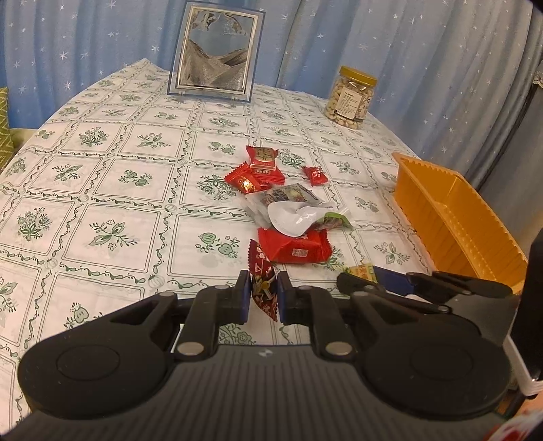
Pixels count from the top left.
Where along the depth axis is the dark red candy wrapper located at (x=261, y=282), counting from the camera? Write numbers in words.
fourteen centimetres
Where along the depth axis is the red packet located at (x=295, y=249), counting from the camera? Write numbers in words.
twenty-two centimetres
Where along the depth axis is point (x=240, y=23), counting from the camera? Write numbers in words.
forty-one centimetres
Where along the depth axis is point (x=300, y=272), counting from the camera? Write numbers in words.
twenty-three centimetres
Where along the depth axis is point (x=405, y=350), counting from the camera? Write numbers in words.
five centimetres
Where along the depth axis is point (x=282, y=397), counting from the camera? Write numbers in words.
four centimetres
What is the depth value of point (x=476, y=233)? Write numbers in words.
thirty-four centimetres
